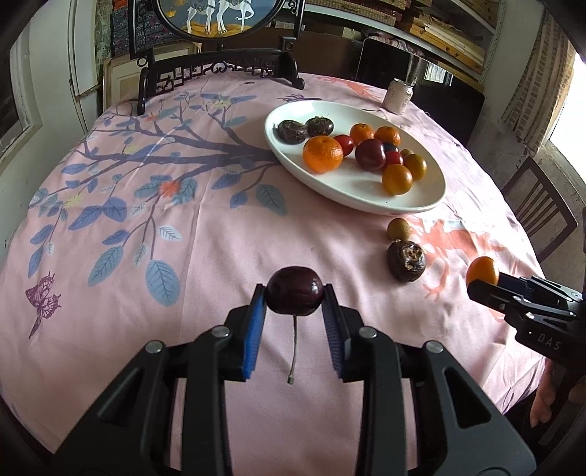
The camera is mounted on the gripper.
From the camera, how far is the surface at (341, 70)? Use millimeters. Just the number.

970

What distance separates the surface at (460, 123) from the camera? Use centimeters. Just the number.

113.4

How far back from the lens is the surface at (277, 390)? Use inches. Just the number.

4.7

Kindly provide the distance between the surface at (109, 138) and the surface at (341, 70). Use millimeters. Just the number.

1157

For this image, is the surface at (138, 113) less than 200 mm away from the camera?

no

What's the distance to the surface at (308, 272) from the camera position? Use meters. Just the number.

0.115

